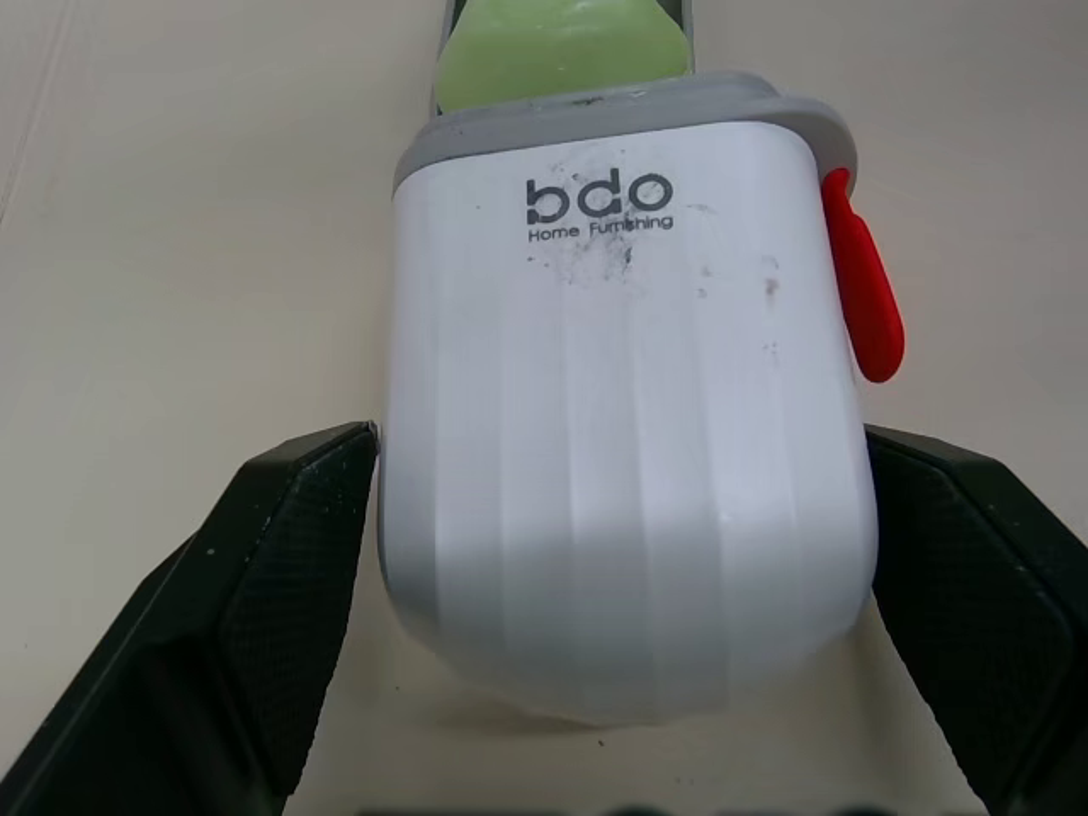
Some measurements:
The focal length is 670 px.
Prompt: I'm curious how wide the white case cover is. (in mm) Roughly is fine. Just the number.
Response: 57

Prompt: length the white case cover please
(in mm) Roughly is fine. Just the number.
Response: 84

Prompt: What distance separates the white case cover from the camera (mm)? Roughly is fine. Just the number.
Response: 76

